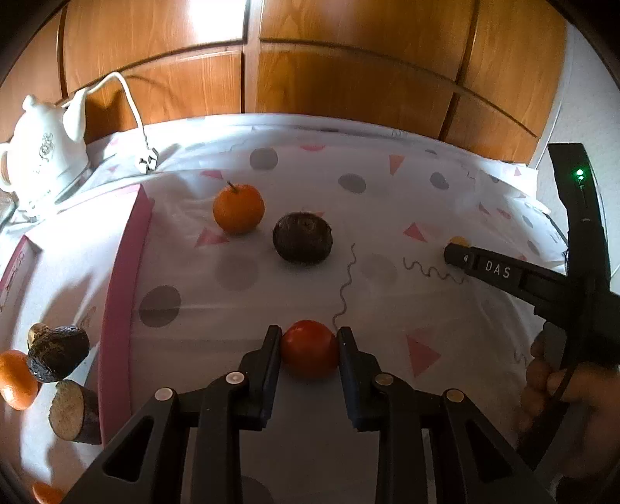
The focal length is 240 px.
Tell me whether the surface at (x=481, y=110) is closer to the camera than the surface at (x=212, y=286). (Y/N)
N
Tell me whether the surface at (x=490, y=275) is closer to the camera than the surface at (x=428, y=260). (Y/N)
Y
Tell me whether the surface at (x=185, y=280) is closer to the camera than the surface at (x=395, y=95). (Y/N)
Y
